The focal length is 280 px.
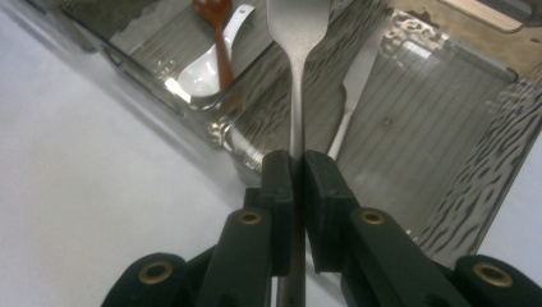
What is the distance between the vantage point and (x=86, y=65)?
0.932ft

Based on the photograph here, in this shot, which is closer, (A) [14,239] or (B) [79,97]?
(A) [14,239]

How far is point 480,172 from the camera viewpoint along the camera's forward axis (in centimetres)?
20.4

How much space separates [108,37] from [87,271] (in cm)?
22.5

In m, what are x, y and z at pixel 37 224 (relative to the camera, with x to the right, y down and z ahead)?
(-0.193, 0.059, 0.228)

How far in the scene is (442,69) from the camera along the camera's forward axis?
28.1 cm

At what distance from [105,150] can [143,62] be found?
0.323ft

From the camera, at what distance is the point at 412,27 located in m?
0.300

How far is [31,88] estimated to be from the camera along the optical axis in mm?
275

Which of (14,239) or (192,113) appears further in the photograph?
(14,239)

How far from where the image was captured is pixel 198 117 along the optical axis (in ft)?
0.629

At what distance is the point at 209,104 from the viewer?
0.588ft

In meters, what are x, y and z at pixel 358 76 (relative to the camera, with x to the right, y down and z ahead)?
(0.086, -0.076, 0.273)

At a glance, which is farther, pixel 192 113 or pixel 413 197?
pixel 413 197

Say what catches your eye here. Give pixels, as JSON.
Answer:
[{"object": "matte metal fork", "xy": [297, 39]}]

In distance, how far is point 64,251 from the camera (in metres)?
0.221

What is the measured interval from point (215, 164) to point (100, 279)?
125mm
